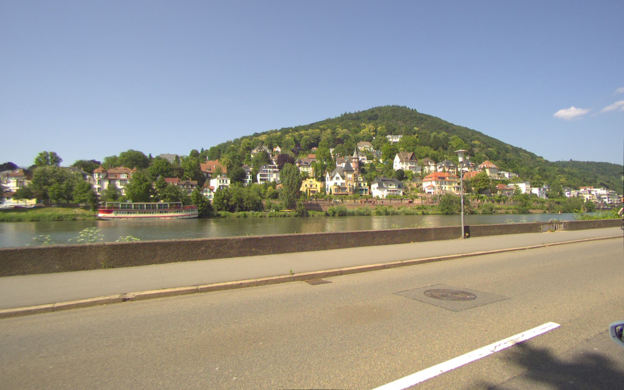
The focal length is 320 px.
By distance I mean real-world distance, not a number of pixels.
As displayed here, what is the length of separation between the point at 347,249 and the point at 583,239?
459 inches

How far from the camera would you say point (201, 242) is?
9001mm

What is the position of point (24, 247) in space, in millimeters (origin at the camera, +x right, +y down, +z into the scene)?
(-6386, 1063, 7056)

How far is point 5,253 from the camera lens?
6.90 metres

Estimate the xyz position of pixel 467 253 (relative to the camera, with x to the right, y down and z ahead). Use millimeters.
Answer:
(4997, 1771, 10433)

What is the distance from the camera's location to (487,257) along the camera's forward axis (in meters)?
9.62

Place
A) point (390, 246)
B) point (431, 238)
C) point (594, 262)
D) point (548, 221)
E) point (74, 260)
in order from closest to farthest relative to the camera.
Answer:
1. point (74, 260)
2. point (594, 262)
3. point (390, 246)
4. point (431, 238)
5. point (548, 221)

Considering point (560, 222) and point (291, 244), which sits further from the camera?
point (560, 222)

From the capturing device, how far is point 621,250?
35.7 feet

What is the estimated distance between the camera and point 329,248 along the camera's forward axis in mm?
10887

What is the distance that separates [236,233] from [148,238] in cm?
243

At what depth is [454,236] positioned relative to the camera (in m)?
14.7

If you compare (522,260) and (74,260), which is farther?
(522,260)

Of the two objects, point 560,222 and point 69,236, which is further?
point 560,222

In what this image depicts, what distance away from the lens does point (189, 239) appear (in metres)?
8.83

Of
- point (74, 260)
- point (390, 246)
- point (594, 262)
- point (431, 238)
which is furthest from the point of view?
point (431, 238)

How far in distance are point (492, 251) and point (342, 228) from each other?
524 centimetres

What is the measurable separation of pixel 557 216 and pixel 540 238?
11.4 meters

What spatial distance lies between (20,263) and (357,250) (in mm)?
8678

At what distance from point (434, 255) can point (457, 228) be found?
20.3ft

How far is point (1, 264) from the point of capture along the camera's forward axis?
22.5ft

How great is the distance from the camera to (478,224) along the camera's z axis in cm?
1595

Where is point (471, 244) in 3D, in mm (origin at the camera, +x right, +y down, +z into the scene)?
(5878, 1708, 11948)
